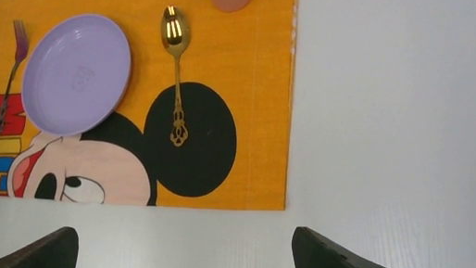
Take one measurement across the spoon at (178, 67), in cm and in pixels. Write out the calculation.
Real span ≈ 19.5 cm
Endpoints: (173, 5), (185, 140)
Span in pixels = sqrt((185 - 173)^2 + (140 - 5)^2) = 136 px
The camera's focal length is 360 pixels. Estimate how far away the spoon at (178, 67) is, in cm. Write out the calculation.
Distance = focal length * real span / span in pixels = 360 * 19.5 / 136 = 51.6 cm
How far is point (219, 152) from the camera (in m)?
0.48
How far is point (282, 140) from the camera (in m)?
0.45
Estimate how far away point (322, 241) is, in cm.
12.6
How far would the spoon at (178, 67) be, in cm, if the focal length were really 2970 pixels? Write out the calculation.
Distance = focal length * real span / span in pixels = 2970 * 19.5 / 136 = 425.8 cm
